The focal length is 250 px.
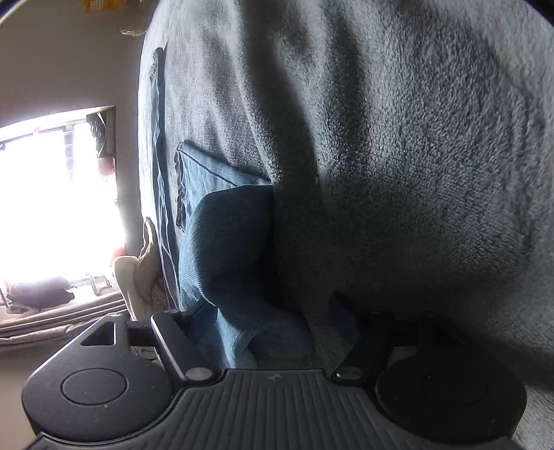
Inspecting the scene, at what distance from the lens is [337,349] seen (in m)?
0.128

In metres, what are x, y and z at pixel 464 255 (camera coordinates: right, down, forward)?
(0.066, 0.007, 0.073)

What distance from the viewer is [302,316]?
147 mm

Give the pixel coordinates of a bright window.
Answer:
[52,190]

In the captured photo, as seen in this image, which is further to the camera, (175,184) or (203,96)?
(175,184)

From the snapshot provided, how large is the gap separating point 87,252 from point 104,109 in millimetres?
1461

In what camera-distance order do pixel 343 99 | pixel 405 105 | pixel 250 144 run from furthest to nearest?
pixel 250 144, pixel 343 99, pixel 405 105

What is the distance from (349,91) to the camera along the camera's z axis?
0.096 metres

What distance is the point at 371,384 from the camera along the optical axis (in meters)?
0.054

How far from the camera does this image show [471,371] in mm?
47

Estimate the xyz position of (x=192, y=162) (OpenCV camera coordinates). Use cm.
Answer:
(-8.7, -7.9, 25.2)

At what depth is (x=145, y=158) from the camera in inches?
26.14

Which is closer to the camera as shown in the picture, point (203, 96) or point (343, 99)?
point (343, 99)

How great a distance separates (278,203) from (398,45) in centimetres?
11.0

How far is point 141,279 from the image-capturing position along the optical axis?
687mm

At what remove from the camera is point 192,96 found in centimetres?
23.8

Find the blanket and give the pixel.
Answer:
(415, 173)

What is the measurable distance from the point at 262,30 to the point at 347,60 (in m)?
0.074

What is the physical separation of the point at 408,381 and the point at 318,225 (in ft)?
0.306
